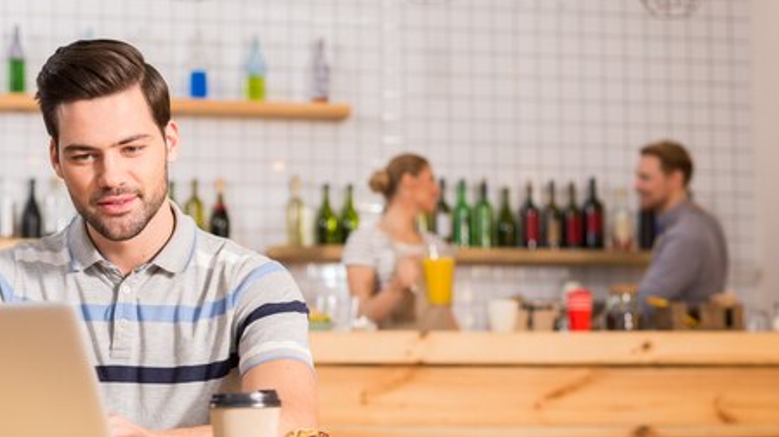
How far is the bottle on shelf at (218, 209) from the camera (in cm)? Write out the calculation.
Edge pixels: (217, 180), (221, 237)
Real span ≈ 21.7 cm
Span in pixels = √((221 - 217)² + (237 - 180)²) = 57 px
Focal length ≈ 1360 px
Distance = focal length × real span / span in pixels = 1360 × 21.7 / 57 = 517.8 cm
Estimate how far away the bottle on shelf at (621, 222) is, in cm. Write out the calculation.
Edge pixels: (620, 186), (623, 250)
Real span ≈ 25.7 cm
Span in pixels = √((623 - 620)² + (250 - 186)²) = 64 px
Distance = focal length × real span / span in pixels = 1360 × 25.7 / 64 = 546.1 cm
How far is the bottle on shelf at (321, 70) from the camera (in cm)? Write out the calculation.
Edge pixels: (321, 38), (320, 102)
Real span ≈ 25.1 cm
Span in pixels = √((321 - 320)² + (102 - 38)²) = 64 px
Distance = focal length × real span / span in pixels = 1360 × 25.1 / 64 = 533.4 cm
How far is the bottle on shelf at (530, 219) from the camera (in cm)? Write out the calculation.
Edge pixels: (528, 182), (532, 248)
Real span ≈ 26.4 cm
Span in pixels = √((532 - 528)² + (248 - 182)²) = 66 px
Distance = focal length × real span / span in pixels = 1360 × 26.4 / 66 = 544.0 cm
